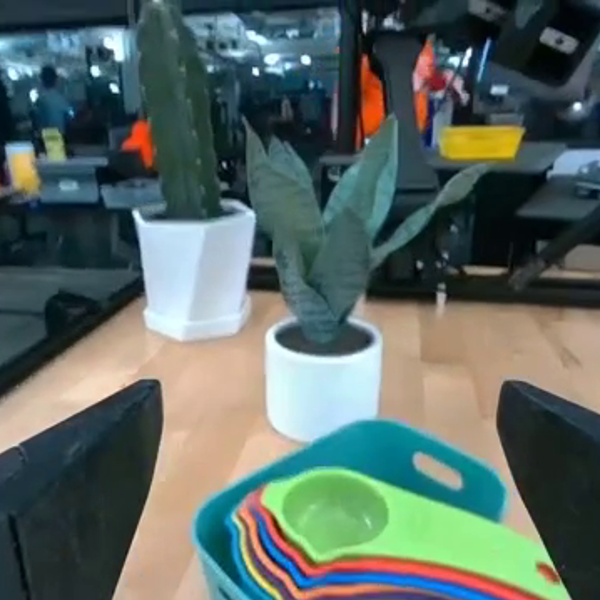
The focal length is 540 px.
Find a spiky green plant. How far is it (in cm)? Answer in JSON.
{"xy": [174, 77], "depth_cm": 55.7}
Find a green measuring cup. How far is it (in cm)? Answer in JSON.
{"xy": [348, 517], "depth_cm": 27.1}
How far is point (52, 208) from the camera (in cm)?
226.5
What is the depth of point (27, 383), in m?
0.538
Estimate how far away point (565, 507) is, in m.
0.085
